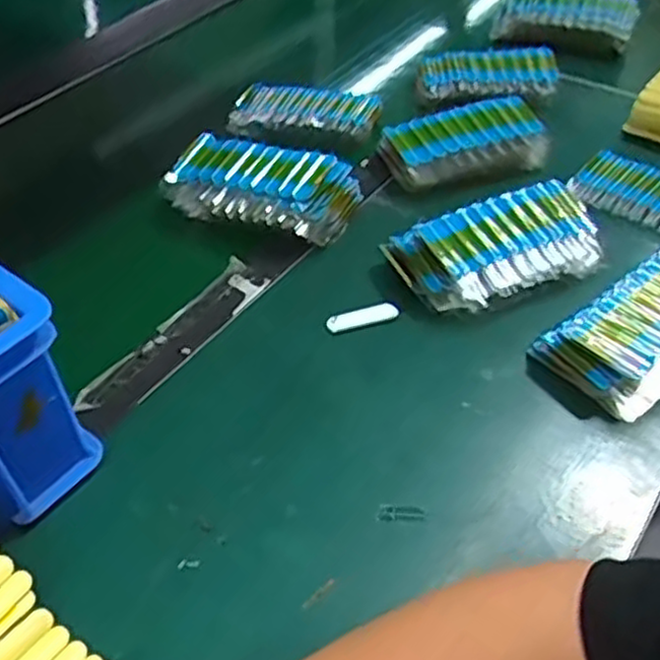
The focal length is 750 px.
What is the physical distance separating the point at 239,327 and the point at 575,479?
0.952 ft

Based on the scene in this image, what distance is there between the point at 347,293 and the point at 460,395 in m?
0.147

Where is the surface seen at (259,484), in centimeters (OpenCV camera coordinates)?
(-4.9, 10.7, 51.6)

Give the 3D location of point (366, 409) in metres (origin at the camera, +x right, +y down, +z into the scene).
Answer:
(0.028, 0.061, 0.579)

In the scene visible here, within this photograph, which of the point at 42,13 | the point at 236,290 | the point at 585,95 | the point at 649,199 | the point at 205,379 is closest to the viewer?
the point at 205,379

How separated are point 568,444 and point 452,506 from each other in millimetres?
103

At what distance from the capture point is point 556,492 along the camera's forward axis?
0.527m

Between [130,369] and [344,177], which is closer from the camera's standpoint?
[130,369]

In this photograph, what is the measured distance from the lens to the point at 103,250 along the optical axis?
2.666 feet

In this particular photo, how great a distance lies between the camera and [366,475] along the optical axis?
53.4cm

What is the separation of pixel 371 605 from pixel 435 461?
123 millimetres

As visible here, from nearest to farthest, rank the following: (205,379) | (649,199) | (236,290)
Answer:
(205,379)
(236,290)
(649,199)

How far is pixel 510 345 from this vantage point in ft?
2.020

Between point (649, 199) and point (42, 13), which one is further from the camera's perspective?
point (42, 13)

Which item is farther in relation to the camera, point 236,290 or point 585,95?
point 585,95

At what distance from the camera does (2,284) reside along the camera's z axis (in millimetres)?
451

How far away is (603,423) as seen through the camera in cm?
56.0

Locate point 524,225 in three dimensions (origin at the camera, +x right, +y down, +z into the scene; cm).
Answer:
(17.2, -9.2, 67.0)

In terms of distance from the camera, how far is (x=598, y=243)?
2.261 feet

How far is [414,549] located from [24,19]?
1.451 metres

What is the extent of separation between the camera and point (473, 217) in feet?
2.195

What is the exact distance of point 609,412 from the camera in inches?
22.16

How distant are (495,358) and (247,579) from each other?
263mm
